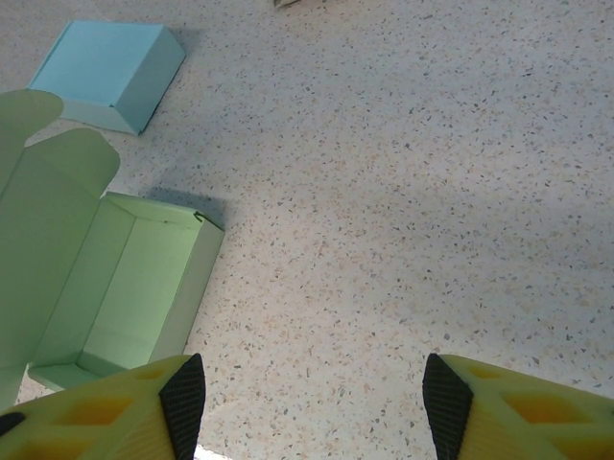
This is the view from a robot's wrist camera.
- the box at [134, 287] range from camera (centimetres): 32.1
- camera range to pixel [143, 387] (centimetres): 7.2
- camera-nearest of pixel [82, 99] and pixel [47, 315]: pixel [47, 315]
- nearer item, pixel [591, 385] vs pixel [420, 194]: pixel [591, 385]
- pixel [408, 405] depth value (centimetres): 23.2
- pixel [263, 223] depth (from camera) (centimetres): 30.9
